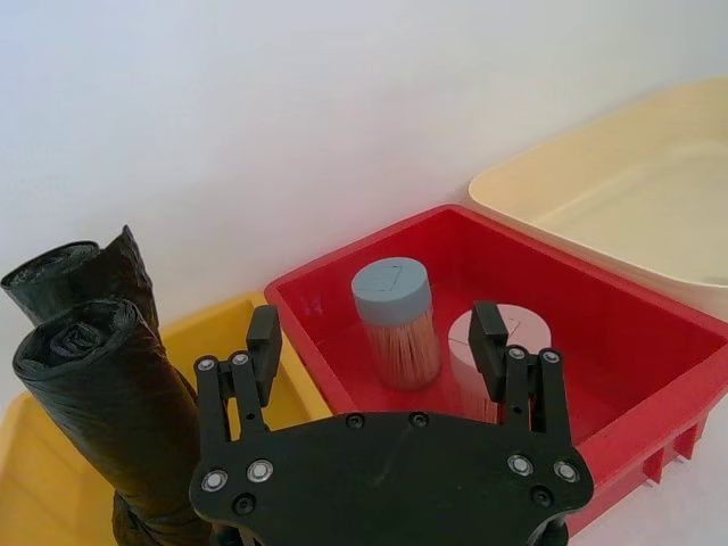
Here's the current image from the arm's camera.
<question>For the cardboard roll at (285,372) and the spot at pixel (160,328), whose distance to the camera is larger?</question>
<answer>Not visible</answer>
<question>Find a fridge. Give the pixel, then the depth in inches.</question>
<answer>Not in this picture</answer>
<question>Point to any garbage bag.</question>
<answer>(108,422)</answer>
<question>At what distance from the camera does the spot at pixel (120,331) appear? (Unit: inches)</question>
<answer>6.1</answer>
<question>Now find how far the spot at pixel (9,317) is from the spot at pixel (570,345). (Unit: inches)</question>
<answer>14.9</answer>
